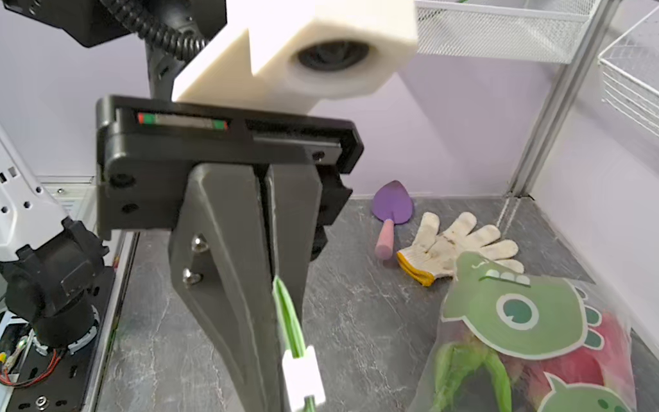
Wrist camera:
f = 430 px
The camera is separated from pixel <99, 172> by 138 mm.
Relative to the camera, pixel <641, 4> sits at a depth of 668 mm.
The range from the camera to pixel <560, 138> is 814 mm.
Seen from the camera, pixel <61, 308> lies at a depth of 441 mm.
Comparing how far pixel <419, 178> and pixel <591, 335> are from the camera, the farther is pixel <419, 178>.
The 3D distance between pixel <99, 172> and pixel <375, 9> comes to 101 mm.
